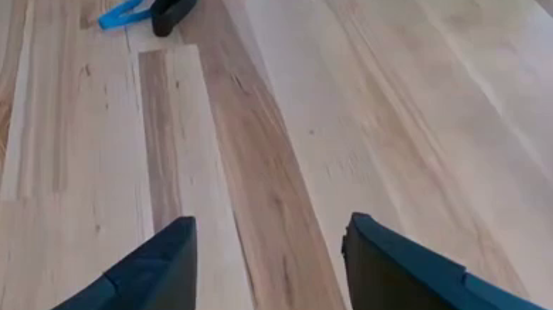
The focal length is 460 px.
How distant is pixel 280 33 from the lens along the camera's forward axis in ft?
1.14

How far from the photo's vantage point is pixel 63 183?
0.26 m

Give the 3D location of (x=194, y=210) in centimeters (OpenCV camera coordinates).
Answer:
(-4.6, 3.1, 25.3)

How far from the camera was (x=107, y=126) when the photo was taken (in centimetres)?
28.7

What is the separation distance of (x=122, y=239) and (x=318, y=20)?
8.71 inches

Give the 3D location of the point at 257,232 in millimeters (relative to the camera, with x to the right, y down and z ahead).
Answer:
(-11, 42, 246)

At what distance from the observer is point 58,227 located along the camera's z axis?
0.796 feet

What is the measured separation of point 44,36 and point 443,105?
29.4cm

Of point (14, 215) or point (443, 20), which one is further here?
point (443, 20)

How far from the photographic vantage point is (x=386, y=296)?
8.4 cm

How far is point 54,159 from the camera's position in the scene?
270 mm

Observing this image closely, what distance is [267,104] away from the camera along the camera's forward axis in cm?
30.3

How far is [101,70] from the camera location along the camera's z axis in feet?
1.05

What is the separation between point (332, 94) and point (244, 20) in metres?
0.10

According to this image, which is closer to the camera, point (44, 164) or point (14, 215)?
point (14, 215)

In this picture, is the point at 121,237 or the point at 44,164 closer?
the point at 121,237

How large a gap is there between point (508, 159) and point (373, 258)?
0.744 ft

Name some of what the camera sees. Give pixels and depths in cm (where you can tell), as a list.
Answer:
- table [265, 271]: 23.3 cm
- black band [177, 6]
